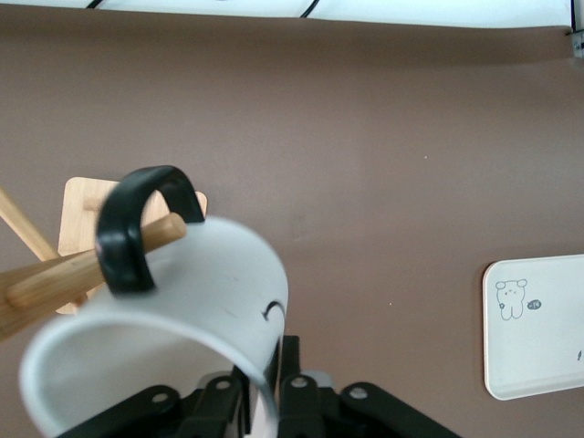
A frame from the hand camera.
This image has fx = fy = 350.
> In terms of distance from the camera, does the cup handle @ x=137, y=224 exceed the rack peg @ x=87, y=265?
nope
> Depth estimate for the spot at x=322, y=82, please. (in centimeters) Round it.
48 centimeters
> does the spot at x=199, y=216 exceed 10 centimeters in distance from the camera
yep
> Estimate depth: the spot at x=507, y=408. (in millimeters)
559 millimeters
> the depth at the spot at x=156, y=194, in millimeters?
409 millimeters
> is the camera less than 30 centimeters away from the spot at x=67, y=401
yep
